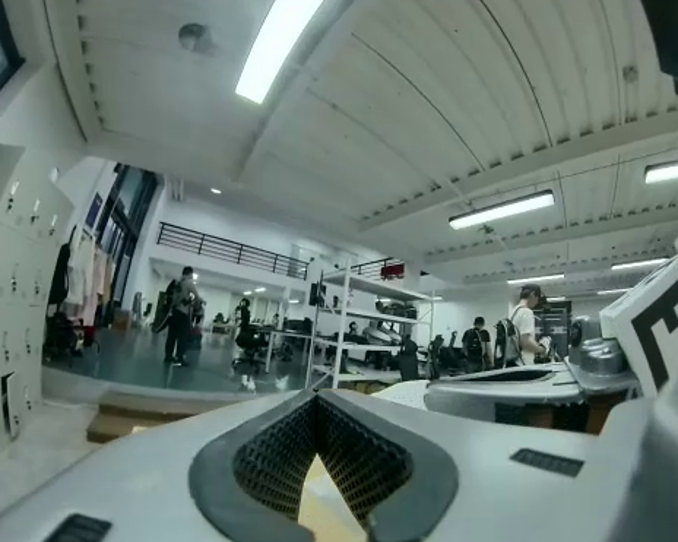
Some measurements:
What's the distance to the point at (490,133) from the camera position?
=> ~1558 mm
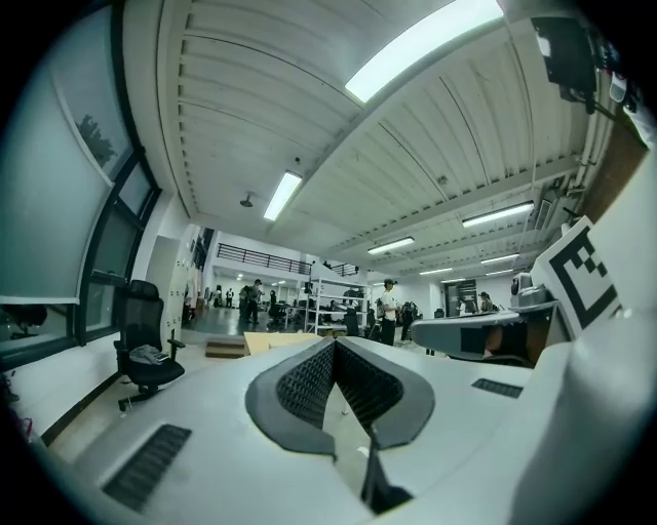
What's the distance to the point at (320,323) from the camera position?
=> ~3700 mm
